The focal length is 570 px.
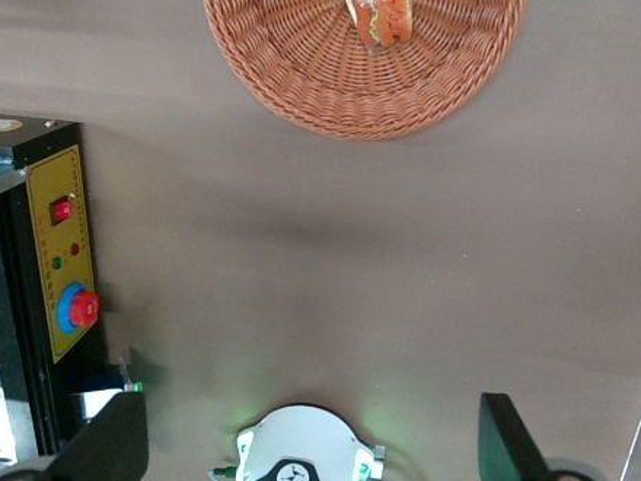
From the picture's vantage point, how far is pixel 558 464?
2.418ft

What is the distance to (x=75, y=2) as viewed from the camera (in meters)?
0.60

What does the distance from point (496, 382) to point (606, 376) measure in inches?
5.30

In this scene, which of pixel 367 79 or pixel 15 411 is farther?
pixel 15 411

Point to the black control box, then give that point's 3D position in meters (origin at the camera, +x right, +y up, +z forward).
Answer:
(51,242), at (-0.284, -0.002, 0.618)

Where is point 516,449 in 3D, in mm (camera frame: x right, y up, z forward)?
(41, -44, 117)

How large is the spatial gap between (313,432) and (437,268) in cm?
26.0

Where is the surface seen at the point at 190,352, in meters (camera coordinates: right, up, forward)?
(-0.170, -0.146, 0.761)

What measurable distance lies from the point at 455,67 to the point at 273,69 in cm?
17.9

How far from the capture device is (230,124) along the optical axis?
62.4 centimetres

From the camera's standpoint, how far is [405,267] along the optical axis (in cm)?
66.0

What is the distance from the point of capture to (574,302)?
64.4cm

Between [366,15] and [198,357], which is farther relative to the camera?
[198,357]

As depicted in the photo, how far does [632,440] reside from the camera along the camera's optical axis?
2.329 feet

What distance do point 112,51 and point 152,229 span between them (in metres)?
0.21

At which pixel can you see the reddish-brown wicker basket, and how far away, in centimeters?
(267,38), 56.0 centimeters

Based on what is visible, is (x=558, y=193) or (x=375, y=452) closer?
(x=558, y=193)

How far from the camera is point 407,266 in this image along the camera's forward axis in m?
0.66

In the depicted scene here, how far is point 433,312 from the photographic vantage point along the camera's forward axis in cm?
67.9
